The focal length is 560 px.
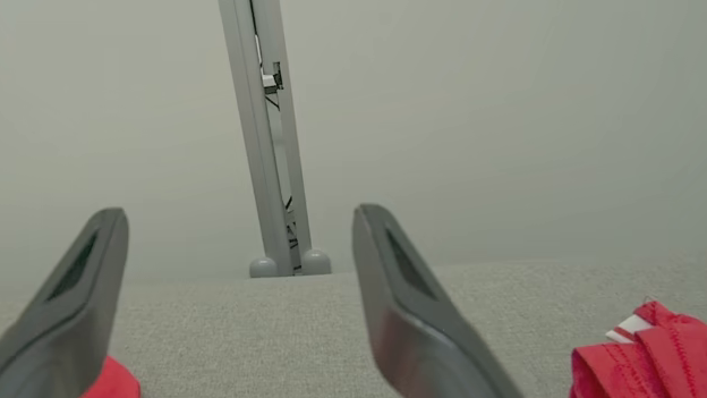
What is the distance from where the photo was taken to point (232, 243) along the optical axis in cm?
74.5

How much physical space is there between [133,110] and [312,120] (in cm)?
22.8

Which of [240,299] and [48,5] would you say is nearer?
[240,299]

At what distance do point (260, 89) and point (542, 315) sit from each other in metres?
0.42

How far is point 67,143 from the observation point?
0.67m

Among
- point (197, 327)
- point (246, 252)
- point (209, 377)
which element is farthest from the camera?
point (246, 252)

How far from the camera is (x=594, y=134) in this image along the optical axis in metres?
0.71

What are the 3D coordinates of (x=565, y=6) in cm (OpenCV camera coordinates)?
(22.6, -21.1, 65.5)

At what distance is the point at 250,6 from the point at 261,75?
0.271 ft

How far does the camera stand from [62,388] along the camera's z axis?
7.0 cm

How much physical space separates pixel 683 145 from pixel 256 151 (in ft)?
1.62

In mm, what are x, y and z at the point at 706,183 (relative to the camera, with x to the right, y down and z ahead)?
(403, -20, 739)

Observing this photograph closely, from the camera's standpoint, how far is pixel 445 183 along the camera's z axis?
731mm

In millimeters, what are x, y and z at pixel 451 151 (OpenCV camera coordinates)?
(114, -59, 715)

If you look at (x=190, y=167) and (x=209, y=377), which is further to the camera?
(x=190, y=167)

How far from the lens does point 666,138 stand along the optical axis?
2.349ft

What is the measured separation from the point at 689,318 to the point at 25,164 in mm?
710

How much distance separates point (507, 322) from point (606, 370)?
0.12m

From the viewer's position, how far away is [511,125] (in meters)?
0.70

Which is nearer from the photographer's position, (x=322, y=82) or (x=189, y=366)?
(x=189, y=366)

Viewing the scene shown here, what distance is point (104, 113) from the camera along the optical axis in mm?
662

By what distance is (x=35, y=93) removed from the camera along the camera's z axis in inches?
25.33

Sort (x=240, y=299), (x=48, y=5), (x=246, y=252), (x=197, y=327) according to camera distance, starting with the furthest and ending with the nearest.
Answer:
(x=246, y=252) → (x=48, y=5) → (x=240, y=299) → (x=197, y=327)
